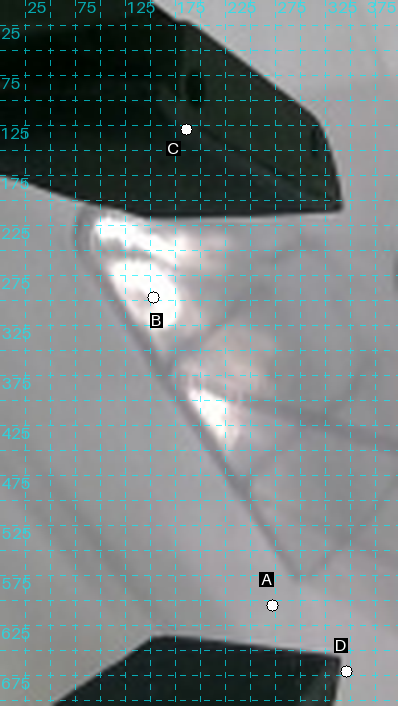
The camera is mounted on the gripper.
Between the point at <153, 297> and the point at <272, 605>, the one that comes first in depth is the point at <153, 297>.
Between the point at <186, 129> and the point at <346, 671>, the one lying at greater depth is the point at <346, 671>.
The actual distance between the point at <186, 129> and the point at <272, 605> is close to 202 mm.
